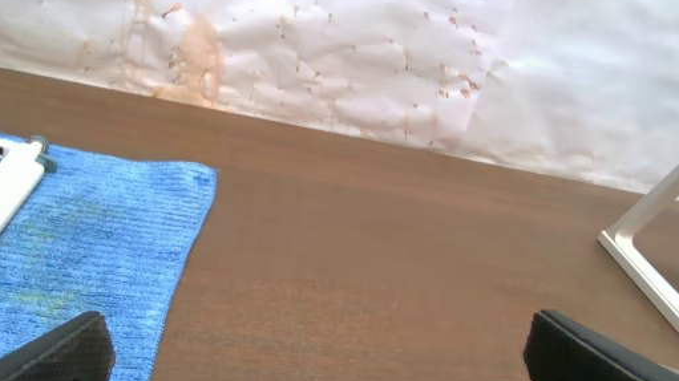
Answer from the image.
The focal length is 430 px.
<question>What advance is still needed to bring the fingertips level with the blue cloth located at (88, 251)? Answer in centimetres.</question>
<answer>approximately 18.6cm</answer>
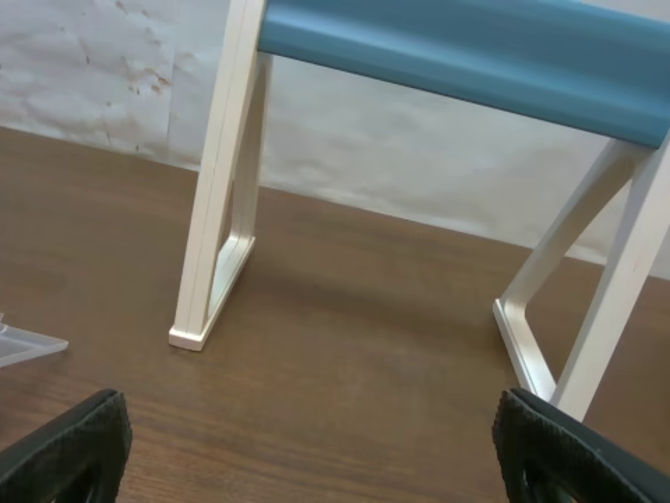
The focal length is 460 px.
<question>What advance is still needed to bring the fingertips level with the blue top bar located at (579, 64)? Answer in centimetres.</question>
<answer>approximately 22.0cm</answer>
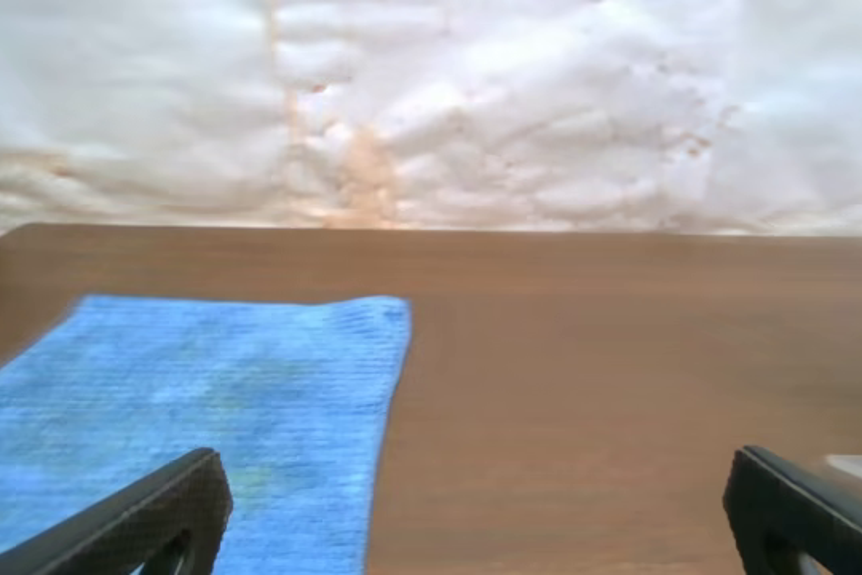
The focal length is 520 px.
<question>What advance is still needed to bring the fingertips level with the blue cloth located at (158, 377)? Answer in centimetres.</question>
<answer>approximately 22.4cm</answer>
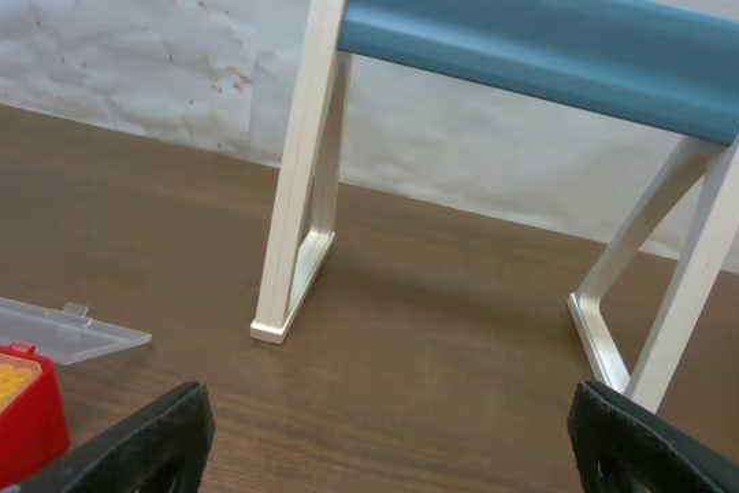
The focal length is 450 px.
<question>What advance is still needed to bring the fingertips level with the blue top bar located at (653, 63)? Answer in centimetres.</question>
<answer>approximately 22.0cm</answer>
